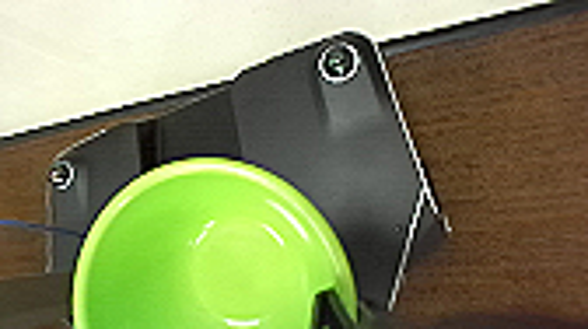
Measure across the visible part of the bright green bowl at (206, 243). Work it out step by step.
Real span ≈ 13.1 cm
Endpoints: (85, 243), (337, 243)
Apparent span = 337 − 85 = 252 px
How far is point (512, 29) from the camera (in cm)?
58.7
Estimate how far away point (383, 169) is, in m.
0.39
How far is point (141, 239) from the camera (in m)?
0.18
